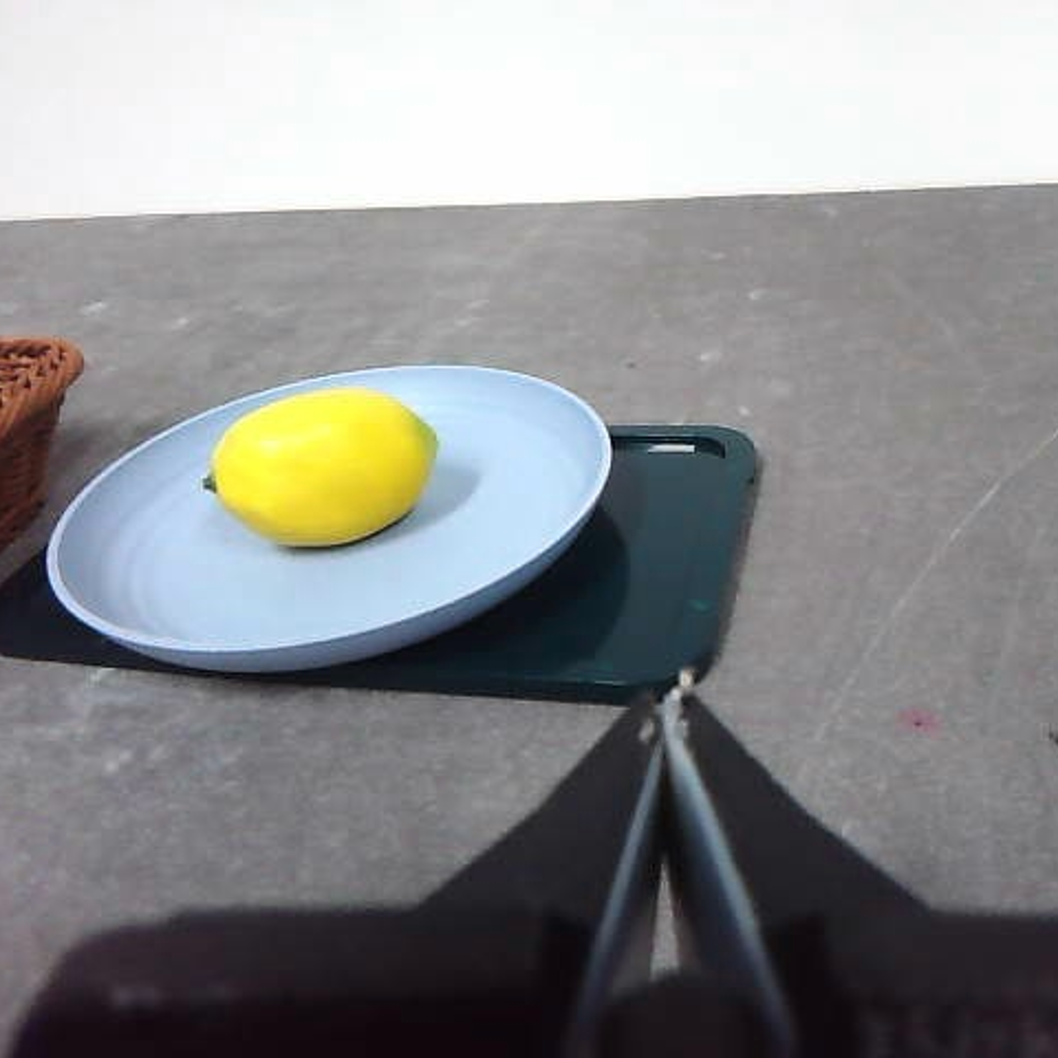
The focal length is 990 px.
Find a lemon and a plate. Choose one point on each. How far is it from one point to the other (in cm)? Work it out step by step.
Lemon: at (318, 468), depth ≈ 34.1 cm
Plate: at (150, 560), depth ≈ 36.5 cm
Difference across the image ≈ 7.6 cm
Depth difference = 36.5 - 34.1 = 2.4 cm
Total distance = √(difference across the image² + depth difference²) = √(7.6² + 2.4²) = 8.0 cm
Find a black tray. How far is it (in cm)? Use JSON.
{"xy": [627, 611], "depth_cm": 33.2}
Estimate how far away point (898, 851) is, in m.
0.25
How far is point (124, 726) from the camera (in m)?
0.31
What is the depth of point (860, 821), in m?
0.26
